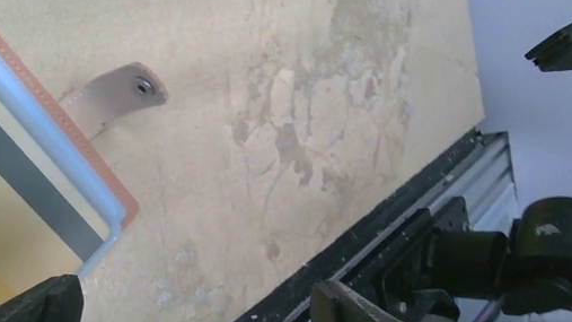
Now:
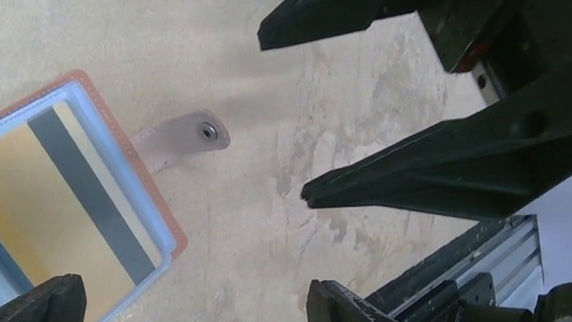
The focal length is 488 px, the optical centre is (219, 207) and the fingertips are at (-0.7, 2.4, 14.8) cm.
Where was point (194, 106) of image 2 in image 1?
[130, 56]
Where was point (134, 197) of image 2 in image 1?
[71, 167]
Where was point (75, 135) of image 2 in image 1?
out of view
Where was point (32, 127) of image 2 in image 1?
out of view
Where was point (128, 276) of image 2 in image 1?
[73, 253]
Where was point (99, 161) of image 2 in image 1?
[23, 132]
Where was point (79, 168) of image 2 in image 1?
[0, 144]
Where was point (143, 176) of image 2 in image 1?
[80, 142]
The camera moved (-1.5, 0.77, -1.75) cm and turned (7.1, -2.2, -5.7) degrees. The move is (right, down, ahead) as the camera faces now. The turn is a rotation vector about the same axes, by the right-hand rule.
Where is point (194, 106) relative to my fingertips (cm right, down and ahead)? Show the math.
Same point in image 1: (130, 56)
Lens distortion: small
Corrected for the turn = (130, 56) rotated by (-7.1, 2.2, 5.7) degrees = (164, 114)
Disparity in x = 164 - 194 = -30 px
Pixels from centre = 164 - 219 = -55 px
Depth = (focal length * move right - pixels from centre * move ahead) / disparity = (488 * (-1.5) - (-55) * (-1.75)) / (-30) = (-732 - 96.25) / (-30) = -828.25 / (-30) = 27.6 cm
Right of the camera = (x - centre x) * depth / focal length = (194 - 219) * 27.6 / 488 = -1.4 cm
Down from the camera = (y - centre y) * depth / focal length = (106 - 207) * 27.6 / 488 = -5.7 cm
From the fingertips = (right, down, depth) - fingertips = (-1.4, -5.7, 27.6) - (-0.7, 2.4, 14.8) = (-0.7, -8.1, 12.8) cm
Is that point where the fingertips would close? no
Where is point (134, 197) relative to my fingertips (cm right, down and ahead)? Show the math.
Same point in image 1: (71, 167)
Lens distortion: small
Corrected for the turn = (71, 167) rotated by (-7.1, 2.2, 5.7) degrees = (93, 214)
Disparity in x = 93 - 134 = -41 px
Pixels from centre = 93 - 219 = -126 px
Depth = (focal length * move right - pixels from centre * move ahead) / disparity = (488 * (-1.5) - (-126) * (-1.75)) / (-41) = (-732 - 220.5) / (-41) = -952.5 / (-41) = 23.2 cm
Right of the camera = (x - centre x) * depth / focal length = (134 - 219) * 23.2 / 488 = -4.0 cm
Down from the camera = (y - centre y) * depth / focal length = (197 - 207) * 23.2 / 488 = -0.5 cm
From the fingertips = (right, down, depth) - fingertips = (-4.0, -0.5, 23.2) - (-0.7, 2.4, 14.8) = (-3.3, -2.9, 8.4) cm
Is that point where the fingertips would close? no
